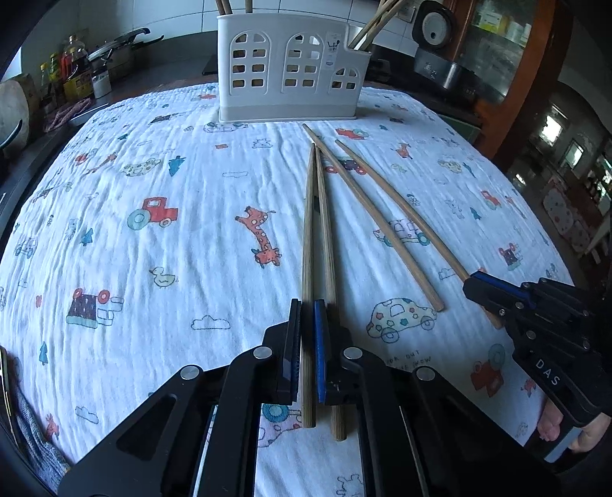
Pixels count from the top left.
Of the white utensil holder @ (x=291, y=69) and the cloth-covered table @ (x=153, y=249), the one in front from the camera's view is the cloth-covered table.
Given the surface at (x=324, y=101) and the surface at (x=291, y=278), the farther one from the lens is the surface at (x=324, y=101).
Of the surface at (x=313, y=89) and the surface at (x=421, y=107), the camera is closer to the surface at (x=313, y=89).
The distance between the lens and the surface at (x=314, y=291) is 13.7 cm.
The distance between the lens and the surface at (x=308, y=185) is 18.6 cm.
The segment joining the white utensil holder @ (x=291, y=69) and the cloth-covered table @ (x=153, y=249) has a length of 23.6 cm.
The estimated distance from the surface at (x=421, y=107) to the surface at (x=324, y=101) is 33.9 cm.
